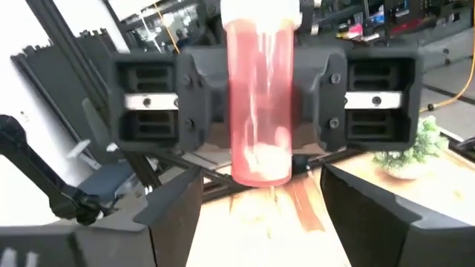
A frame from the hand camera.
claw tip to the bottle distance (mm) = 47
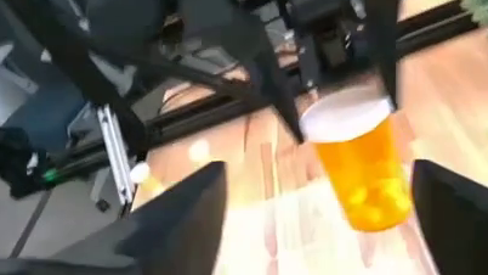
claw tip to the white ribbed cap at <347, 113> distance (mm) = 89
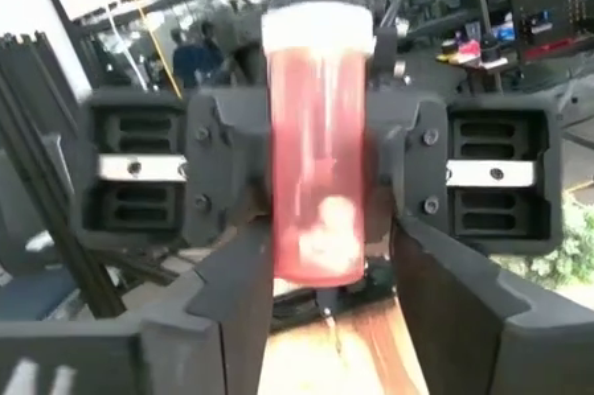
claw tip to the white cap distance (mm) = 50
